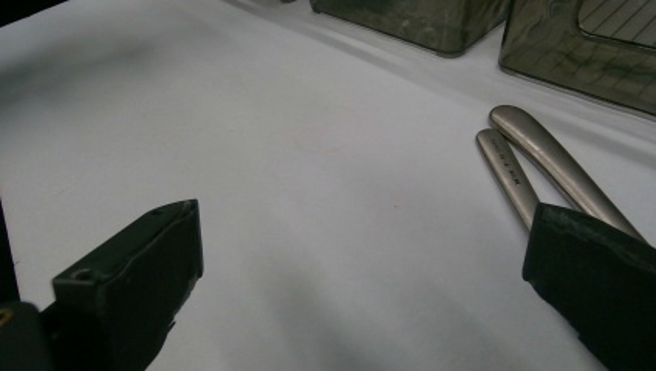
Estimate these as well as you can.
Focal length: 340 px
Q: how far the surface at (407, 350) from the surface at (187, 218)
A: It's about 85 millimeters.
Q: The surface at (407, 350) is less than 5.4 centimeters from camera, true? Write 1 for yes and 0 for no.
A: 0
